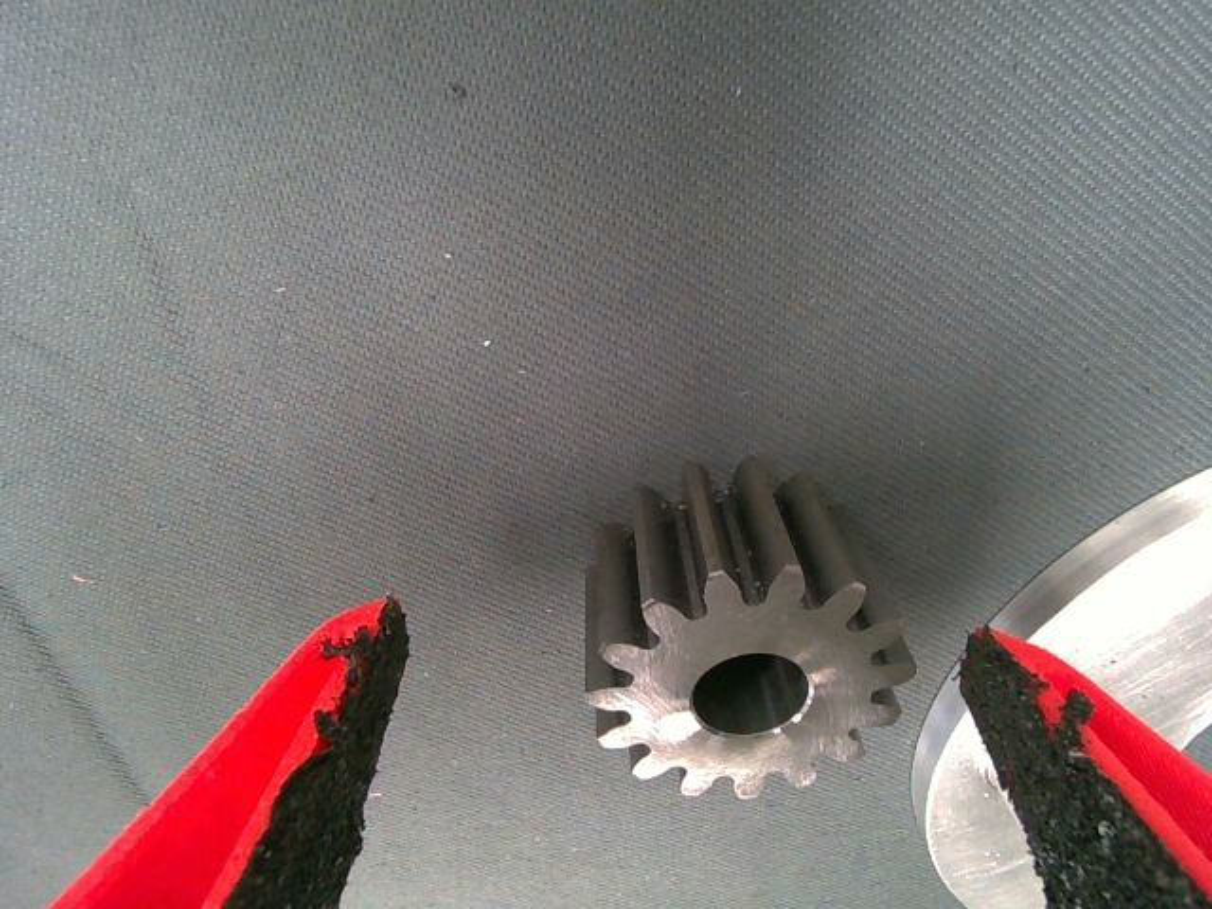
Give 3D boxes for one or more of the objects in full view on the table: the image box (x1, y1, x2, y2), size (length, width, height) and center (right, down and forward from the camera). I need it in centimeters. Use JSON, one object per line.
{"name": "metal gear", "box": [587, 458, 915, 799], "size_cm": [3.8, 3.8, 2.6], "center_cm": [1.7, 2.3, 10.1]}

